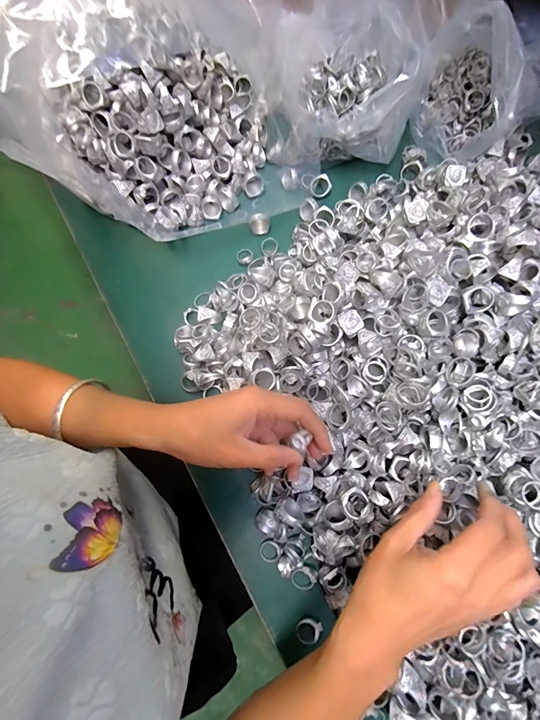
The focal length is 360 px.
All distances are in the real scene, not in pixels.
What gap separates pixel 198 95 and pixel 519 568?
0.541 meters

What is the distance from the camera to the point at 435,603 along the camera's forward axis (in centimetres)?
21.5

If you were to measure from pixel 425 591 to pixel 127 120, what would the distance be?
52.7cm

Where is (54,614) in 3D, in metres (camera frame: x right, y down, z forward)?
(-0.107, 0.126, 0.175)

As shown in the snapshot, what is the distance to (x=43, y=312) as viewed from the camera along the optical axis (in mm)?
1238

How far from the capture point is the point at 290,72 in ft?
1.458

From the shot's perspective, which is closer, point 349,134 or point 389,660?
point 389,660

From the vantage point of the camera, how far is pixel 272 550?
1.159ft

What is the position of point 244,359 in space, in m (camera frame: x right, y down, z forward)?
(-0.026, -0.001, 0.353)

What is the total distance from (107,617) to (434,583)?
7.50 inches

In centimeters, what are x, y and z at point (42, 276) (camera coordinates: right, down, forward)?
(-79.1, -29.2, 123.6)

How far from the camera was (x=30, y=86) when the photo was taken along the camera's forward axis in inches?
14.79

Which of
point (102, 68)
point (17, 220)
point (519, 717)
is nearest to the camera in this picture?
point (519, 717)

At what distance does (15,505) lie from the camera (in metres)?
0.188

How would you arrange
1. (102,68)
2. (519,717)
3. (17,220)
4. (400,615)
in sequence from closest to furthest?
(400,615), (519,717), (102,68), (17,220)

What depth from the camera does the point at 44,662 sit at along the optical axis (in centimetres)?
16.3

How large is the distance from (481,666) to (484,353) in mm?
261

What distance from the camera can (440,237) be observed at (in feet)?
1.160

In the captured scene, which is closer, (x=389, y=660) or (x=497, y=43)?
(x=389, y=660)

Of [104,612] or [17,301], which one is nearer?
[104,612]

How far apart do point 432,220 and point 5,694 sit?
0.436m

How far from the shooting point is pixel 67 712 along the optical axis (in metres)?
0.167

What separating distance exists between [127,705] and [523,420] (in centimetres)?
33.2
